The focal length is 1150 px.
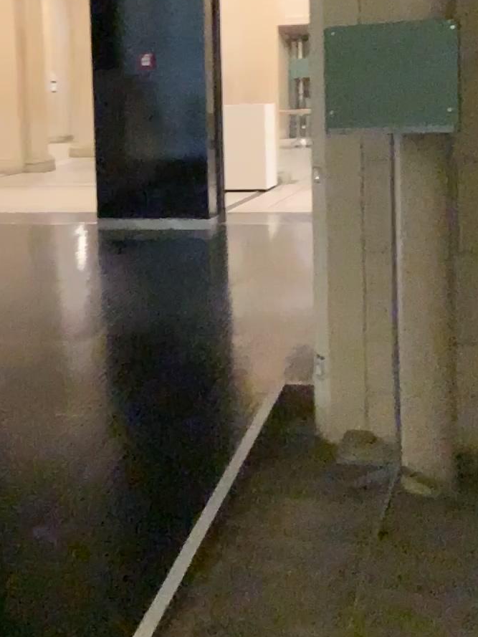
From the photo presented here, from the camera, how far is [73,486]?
4.34 meters

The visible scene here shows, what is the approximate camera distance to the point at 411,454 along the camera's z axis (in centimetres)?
463

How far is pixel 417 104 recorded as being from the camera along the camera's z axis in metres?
4.13

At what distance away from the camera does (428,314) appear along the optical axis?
4.49 metres

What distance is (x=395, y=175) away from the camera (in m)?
4.38

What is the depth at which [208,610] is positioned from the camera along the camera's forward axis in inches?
142

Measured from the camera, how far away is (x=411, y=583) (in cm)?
377
